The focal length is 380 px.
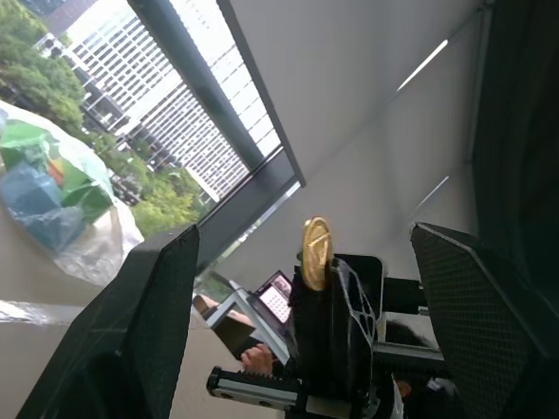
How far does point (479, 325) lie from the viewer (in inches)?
2.77

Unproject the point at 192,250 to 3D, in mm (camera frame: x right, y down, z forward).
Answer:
(-23, 11, 98)

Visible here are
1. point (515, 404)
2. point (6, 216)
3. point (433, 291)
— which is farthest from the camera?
point (6, 216)

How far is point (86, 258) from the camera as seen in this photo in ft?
1.32

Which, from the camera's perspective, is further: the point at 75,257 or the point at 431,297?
the point at 75,257

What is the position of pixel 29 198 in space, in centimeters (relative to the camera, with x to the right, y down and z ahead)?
(-26.6, -1.2, 38.5)

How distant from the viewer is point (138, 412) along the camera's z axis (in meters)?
0.06

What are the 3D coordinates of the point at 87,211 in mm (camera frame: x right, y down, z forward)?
(-231, 3, 440)

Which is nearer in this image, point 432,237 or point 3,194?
point 432,237

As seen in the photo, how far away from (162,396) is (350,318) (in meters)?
0.06

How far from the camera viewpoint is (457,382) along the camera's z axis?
7.7 centimetres

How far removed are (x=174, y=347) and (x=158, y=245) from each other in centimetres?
2.2

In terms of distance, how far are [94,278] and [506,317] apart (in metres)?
0.41

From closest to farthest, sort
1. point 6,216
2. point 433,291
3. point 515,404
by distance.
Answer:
point 515,404 < point 433,291 < point 6,216

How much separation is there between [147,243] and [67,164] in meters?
0.41

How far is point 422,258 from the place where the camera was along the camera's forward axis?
3.90 inches

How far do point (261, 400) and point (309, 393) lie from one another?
2.1cm

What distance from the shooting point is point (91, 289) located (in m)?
0.38

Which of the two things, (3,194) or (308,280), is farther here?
(3,194)

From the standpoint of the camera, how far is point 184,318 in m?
0.09

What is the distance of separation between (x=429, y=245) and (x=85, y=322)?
80mm

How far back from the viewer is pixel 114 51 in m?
1.21

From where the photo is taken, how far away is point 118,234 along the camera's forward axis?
1.573ft
